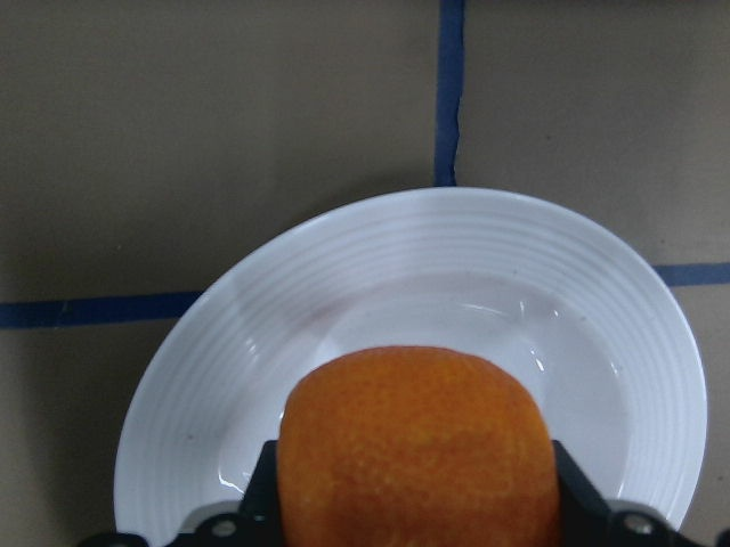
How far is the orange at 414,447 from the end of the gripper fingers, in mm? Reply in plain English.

From the end effector fingertips to the orange at 414,447 it is 42 millimetres.

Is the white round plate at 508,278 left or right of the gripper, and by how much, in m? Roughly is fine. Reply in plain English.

The left/right gap between the gripper fingers and the white round plate at 508,278 measures 0.04 metres to the right.

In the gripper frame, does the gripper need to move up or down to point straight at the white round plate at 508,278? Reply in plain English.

To aim directly at the white round plate at 508,278, the end effector must shift, in its own frame, up.

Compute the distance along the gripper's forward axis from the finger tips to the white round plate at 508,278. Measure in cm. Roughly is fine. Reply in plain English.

For the fingertips to be even with the white round plate at 508,278, the arm must advance 3 centimetres.

